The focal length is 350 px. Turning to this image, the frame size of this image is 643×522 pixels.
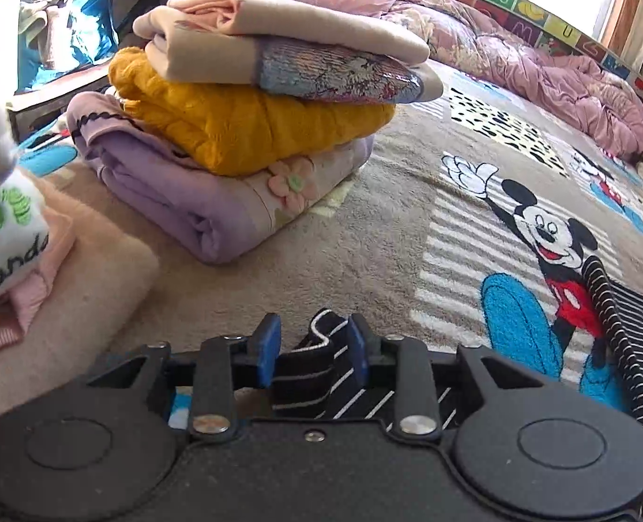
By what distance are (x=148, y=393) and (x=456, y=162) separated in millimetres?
447

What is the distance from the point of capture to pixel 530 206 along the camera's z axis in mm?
394

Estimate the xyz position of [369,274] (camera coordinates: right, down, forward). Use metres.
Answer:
(0.034, 0.010, 0.247)

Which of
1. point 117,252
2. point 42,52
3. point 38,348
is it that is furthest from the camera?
point 42,52

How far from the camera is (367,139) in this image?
12.67 inches

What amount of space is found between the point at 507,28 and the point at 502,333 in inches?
62.54

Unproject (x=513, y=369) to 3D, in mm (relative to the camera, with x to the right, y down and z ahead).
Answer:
(51, 29, 80)

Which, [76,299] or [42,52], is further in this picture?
[42,52]

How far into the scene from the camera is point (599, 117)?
3.139 feet

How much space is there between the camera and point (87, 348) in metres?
0.136

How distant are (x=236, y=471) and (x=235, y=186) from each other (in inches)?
7.12

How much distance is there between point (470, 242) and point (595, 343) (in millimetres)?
162

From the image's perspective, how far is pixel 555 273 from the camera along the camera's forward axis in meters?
0.303

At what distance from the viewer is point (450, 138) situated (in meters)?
0.484

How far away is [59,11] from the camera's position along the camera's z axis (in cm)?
49.4

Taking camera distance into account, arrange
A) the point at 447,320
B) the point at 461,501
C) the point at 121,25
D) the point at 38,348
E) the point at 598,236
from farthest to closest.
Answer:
the point at 121,25
the point at 598,236
the point at 447,320
the point at 38,348
the point at 461,501

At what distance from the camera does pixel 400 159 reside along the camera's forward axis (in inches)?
15.13

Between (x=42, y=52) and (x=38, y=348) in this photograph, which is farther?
(x=42, y=52)

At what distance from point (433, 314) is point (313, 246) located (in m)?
0.099

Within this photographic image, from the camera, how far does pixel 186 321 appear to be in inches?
7.36

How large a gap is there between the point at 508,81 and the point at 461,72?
0.729 feet

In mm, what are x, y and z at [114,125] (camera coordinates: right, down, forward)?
(-135, -87, 187)
